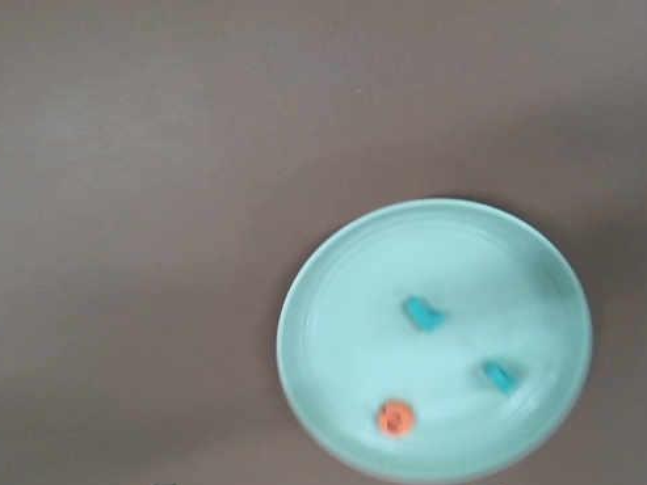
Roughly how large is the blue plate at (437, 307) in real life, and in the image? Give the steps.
True size ≈ 19.8 cm
Opposite edges: (277, 341), (591, 341)
Size in the image = 591 - 277 = 314 px
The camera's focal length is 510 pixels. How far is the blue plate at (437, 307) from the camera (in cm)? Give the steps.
Distance from the camera = focal length × true size / size in the image = 510 × 19.8 / 314 = 32.2 cm
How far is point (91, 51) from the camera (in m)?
0.29
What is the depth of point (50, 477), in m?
0.40
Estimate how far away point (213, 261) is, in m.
0.33
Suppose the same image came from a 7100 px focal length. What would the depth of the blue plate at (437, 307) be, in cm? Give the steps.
Distance from the camera = focal length × true size / size in the image = 7100 × 19.8 / 314 = 447.7 cm
